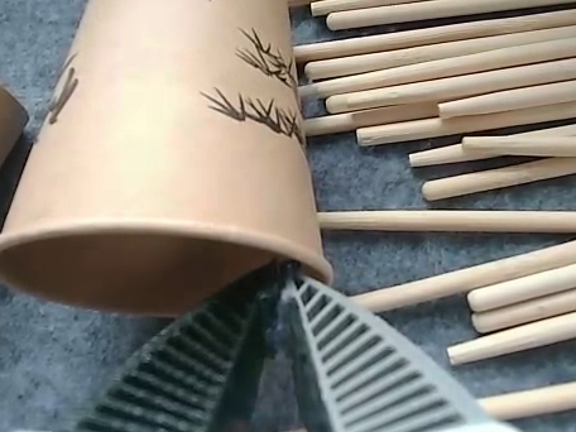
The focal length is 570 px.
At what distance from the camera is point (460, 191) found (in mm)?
156

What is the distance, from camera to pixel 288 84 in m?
0.136

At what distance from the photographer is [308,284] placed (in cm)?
12.0

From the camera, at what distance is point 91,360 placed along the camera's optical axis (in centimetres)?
16.8

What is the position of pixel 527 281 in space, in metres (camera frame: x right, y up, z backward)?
(0.060, -0.016, -0.142)

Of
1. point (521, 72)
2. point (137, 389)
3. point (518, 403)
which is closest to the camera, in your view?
point (137, 389)

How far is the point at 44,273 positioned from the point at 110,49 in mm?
56

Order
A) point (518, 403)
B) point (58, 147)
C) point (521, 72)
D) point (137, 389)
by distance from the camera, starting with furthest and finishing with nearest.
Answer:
point (521, 72), point (518, 403), point (58, 147), point (137, 389)

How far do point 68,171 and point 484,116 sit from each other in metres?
0.110

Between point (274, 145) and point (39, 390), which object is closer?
point (274, 145)

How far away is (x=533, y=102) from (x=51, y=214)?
124 millimetres

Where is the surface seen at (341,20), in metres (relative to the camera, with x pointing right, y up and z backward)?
(0.017, 0.062, -0.177)

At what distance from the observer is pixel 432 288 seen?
14.8 centimetres

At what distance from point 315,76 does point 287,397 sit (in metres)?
0.094

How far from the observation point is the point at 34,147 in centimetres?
12.6

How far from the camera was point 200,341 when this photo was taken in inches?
4.17

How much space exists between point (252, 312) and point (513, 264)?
0.072 m

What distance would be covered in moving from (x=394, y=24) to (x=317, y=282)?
98mm

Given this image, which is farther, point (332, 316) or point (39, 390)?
point (39, 390)

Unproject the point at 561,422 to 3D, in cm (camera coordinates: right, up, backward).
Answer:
(6.6, -4.9, -13.8)

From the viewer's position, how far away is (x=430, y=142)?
0.541ft

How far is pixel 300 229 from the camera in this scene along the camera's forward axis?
0.119m

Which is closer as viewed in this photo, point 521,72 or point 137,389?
point 137,389
